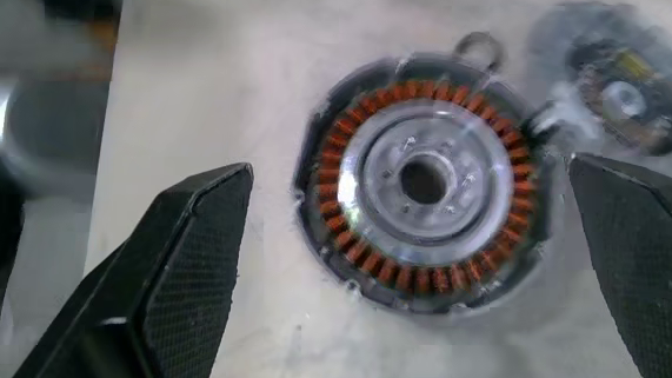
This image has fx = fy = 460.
Can I get the width of the housing? Use inches. Return JSON.
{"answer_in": 3.6}

